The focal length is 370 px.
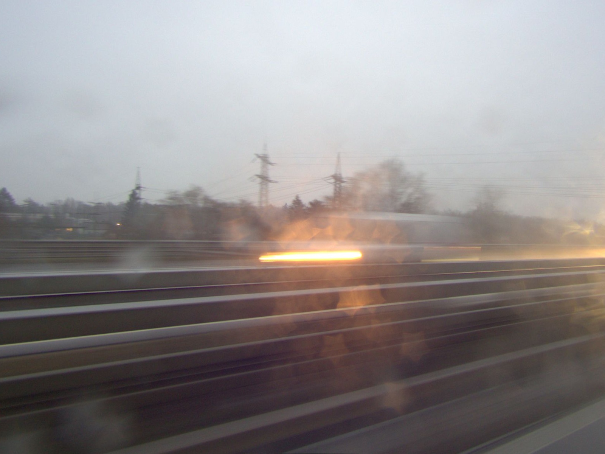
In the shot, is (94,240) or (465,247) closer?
(465,247)

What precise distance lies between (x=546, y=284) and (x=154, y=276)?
15.9 feet

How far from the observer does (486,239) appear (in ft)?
34.3

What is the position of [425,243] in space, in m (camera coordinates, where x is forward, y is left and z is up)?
(9.21, -3.10, -0.39)

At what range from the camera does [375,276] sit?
5.42m

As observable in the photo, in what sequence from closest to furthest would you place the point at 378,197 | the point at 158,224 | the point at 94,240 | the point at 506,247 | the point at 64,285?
the point at 64,285 < the point at 94,240 < the point at 158,224 < the point at 506,247 < the point at 378,197

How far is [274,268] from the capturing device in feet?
13.9

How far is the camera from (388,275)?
5533 millimetres

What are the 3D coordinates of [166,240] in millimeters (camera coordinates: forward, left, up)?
(16194, 5774, -552)

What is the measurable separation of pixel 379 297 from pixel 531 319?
2.05 m

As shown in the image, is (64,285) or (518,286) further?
(518,286)

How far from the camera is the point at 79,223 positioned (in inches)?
2431

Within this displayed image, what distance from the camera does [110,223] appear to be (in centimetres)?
1773

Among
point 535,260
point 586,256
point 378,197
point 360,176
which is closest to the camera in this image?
point 535,260

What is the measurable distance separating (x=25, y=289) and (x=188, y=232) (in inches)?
647

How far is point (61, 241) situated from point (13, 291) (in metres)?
13.1

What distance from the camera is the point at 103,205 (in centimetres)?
1799

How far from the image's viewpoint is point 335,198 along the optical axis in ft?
142

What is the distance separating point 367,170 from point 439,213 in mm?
39660

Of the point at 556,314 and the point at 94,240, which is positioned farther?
the point at 94,240

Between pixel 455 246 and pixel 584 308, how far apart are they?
509 centimetres

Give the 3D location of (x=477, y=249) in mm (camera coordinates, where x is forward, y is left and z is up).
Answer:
(10110, -4842, -599)

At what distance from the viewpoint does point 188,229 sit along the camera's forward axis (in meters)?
19.4
